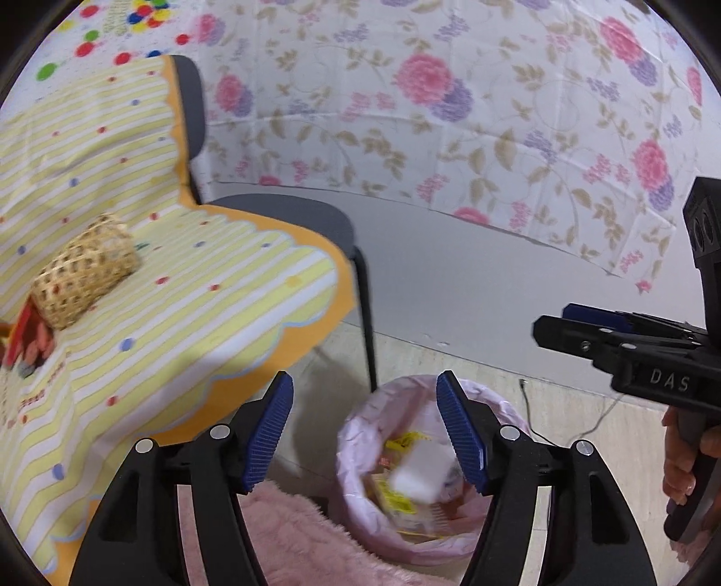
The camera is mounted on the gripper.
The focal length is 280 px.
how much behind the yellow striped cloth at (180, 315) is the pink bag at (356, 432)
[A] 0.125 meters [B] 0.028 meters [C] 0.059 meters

A

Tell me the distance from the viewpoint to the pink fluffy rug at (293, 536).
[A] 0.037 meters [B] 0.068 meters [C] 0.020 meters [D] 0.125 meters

D

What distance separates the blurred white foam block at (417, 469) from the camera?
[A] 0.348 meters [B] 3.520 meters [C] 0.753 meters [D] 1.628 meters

A

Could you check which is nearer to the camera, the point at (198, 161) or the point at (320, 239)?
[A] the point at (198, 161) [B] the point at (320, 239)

B

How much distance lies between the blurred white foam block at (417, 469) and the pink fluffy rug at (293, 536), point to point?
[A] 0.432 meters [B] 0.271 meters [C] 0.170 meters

B

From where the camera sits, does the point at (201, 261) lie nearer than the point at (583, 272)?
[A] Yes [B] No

A

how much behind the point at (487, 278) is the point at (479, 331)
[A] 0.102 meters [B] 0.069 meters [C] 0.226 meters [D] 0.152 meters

A

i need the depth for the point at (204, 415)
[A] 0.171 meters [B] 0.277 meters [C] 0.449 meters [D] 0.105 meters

A

